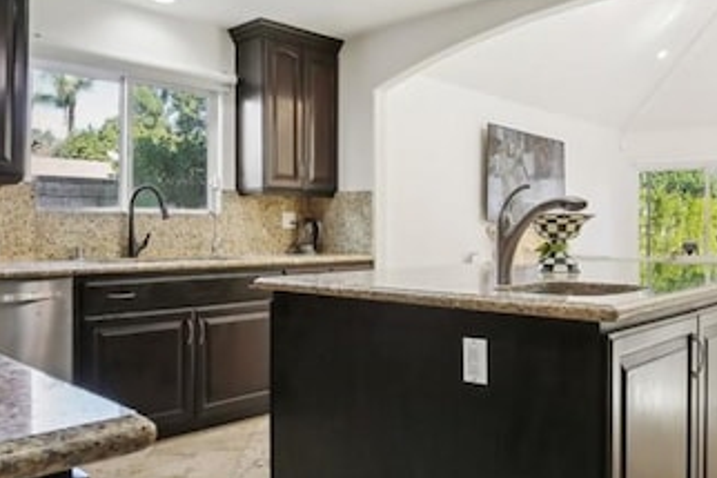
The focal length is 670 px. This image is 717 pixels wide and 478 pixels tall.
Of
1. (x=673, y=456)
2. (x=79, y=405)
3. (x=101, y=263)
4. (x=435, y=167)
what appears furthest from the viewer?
(x=435, y=167)

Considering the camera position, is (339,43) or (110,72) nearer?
(110,72)

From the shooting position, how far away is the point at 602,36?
5871mm

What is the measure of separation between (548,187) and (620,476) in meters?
5.20

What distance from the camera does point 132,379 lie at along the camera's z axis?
3.36 metres

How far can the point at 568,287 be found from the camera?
2.32 meters

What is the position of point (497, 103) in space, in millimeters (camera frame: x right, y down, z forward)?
(1224, -1195, 5809)

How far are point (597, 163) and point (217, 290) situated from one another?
5.61 meters

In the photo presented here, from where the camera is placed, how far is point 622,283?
2.21 metres

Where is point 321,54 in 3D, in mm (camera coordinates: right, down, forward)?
(-260, -1320, 4735)

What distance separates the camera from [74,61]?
12.7ft

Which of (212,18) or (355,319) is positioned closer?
(355,319)

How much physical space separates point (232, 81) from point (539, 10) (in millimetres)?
2037

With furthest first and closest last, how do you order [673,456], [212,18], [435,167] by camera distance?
[435,167] > [212,18] > [673,456]

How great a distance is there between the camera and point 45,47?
12.0ft

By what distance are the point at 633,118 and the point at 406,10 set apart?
5.06m

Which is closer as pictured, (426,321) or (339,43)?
(426,321)

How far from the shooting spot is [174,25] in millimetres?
4305

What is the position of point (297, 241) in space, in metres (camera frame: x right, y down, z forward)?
(-0.45, 0.01, 4.90)

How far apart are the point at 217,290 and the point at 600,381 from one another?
8.28 ft

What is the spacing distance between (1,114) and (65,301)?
0.98 meters

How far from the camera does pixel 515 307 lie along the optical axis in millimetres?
1673

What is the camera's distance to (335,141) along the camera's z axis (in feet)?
15.8
